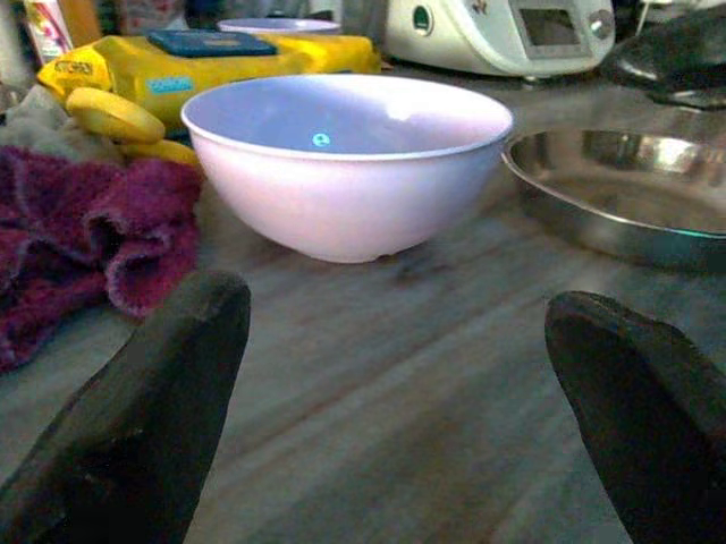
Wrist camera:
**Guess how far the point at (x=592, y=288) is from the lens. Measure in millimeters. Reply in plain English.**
In camera coordinates, the point at (x=592, y=288) has a depth of 190mm.

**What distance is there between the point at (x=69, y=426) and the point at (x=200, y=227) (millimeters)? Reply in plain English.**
Going straight from the point at (x=69, y=426) to the point at (x=200, y=227) covers 162mm.

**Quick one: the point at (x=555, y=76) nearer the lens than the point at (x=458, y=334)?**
Nope

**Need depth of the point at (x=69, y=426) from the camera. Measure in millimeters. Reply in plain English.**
The distance between the lens and the point at (x=69, y=426) is 57mm.

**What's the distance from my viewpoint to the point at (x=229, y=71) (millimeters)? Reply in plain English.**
The point at (x=229, y=71) lies at roughly 322mm from the camera.

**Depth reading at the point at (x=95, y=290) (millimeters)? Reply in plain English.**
The distance between the camera and the point at (x=95, y=290) comes out to 167mm.

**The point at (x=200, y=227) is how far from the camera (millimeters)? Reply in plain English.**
The z-distance from the camera to the point at (x=200, y=227) is 209mm.

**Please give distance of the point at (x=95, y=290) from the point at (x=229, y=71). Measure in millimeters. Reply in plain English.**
A straight line from the point at (x=95, y=290) to the point at (x=229, y=71) would be 214mm long.

